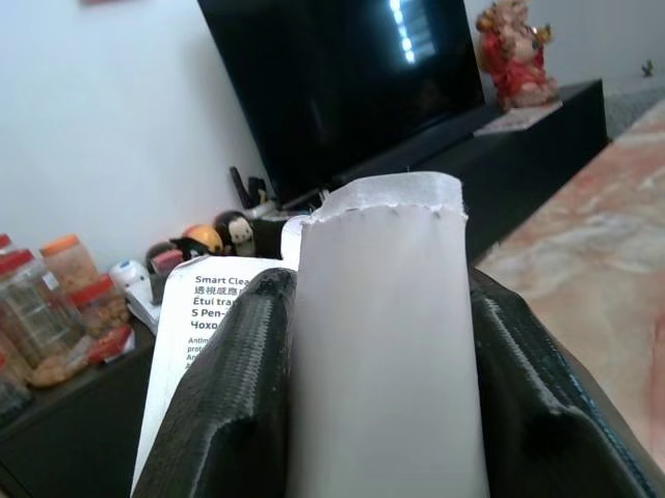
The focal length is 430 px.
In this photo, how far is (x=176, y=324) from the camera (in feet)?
0.34

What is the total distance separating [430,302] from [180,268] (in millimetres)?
70

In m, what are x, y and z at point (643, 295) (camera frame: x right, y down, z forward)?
(0.201, 0.031, 0.274)

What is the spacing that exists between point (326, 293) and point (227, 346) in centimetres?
1.8

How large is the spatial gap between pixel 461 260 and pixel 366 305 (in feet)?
0.06

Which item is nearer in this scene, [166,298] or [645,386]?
[166,298]

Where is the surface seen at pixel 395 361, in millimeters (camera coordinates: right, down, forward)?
(9, 17, 63)

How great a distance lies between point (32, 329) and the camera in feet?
2.50

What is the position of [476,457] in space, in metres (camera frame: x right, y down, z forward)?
(0.021, 0.032, 0.063)

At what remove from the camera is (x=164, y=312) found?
0.10m

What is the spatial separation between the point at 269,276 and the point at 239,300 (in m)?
0.01

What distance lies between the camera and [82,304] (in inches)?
33.61

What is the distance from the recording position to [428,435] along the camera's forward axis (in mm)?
61

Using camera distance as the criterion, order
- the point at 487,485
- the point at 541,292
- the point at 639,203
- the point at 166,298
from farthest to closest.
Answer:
the point at 639,203
the point at 541,292
the point at 166,298
the point at 487,485

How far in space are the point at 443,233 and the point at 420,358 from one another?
0.02 metres

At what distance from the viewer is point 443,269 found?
0.226 feet

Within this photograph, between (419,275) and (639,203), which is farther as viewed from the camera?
(639,203)

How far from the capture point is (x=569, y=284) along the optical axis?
1.012ft

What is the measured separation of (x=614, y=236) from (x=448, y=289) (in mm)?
350

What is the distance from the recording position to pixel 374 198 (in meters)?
0.07

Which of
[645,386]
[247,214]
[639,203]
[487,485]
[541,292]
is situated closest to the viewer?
[487,485]

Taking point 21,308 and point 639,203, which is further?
point 21,308

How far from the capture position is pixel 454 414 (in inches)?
2.45
